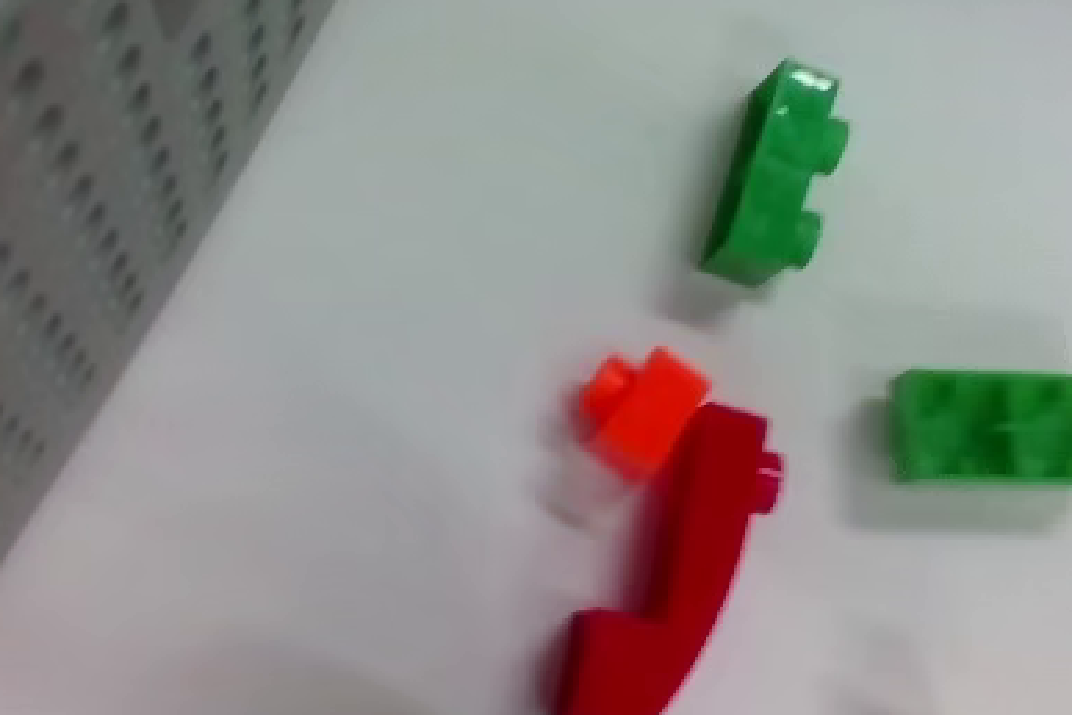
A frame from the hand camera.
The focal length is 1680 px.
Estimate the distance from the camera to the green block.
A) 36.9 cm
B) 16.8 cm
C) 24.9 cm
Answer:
C)
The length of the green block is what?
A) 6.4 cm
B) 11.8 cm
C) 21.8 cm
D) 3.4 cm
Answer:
D)
